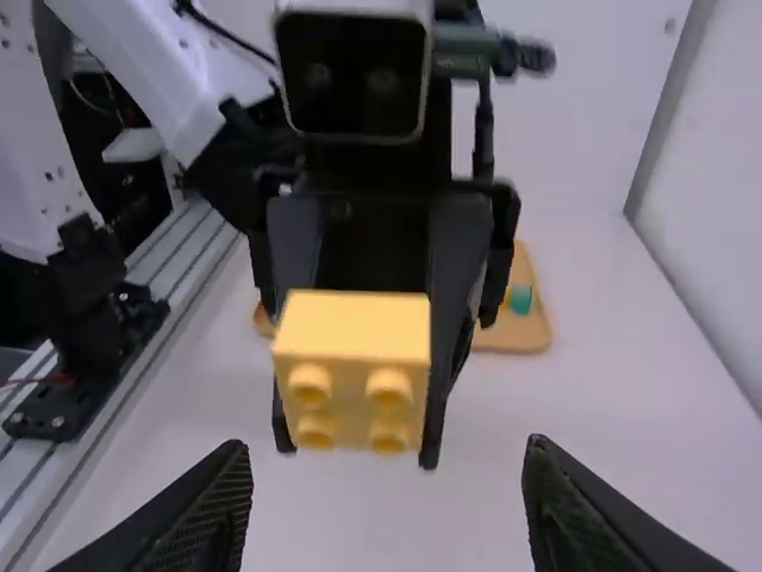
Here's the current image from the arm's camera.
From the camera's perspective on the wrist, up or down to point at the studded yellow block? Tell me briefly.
Go up.
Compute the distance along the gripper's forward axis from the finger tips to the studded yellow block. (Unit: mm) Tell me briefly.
Still 8 millimeters.
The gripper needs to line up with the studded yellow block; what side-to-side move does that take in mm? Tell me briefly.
It comes to 7 millimeters left.
